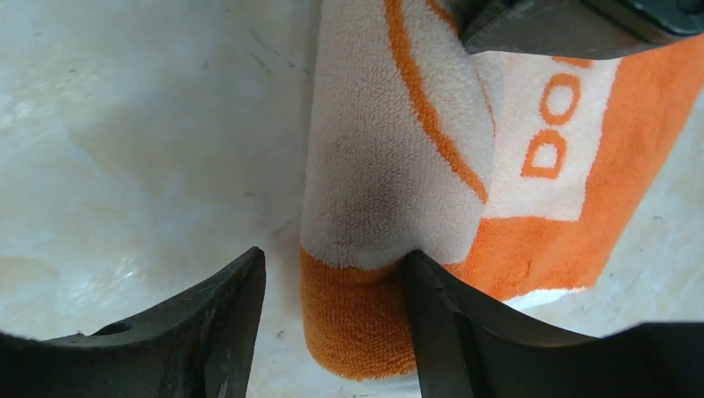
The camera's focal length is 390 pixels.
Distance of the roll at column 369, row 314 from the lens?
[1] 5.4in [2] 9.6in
[1]

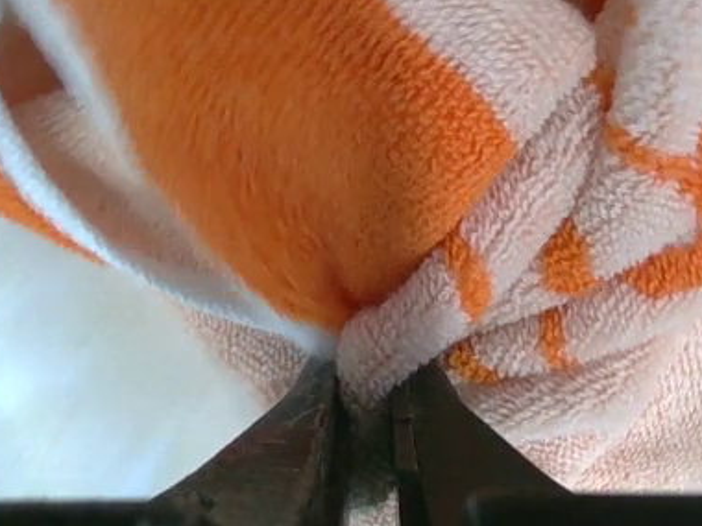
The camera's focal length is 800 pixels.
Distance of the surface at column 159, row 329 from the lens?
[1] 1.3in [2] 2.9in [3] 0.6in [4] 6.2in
[4]

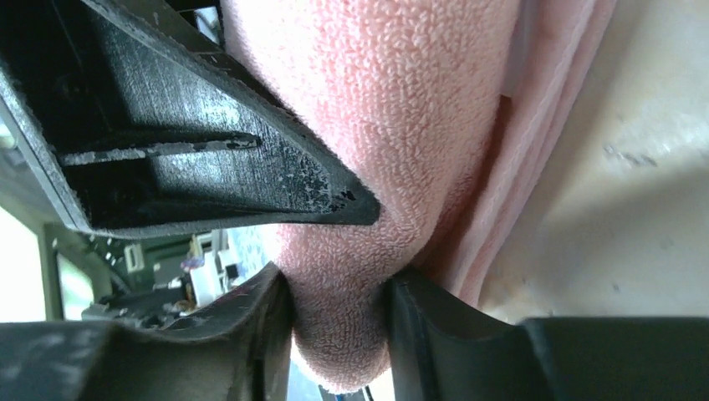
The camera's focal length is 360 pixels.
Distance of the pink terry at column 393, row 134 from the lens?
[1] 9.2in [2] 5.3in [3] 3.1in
[3]

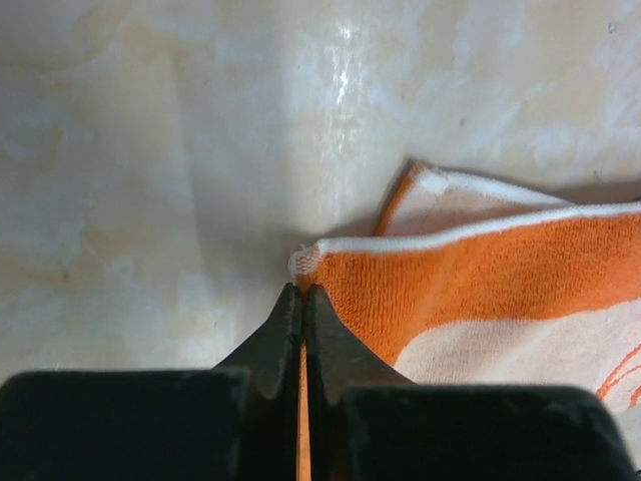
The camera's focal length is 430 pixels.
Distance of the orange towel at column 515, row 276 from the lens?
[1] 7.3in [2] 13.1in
[1]

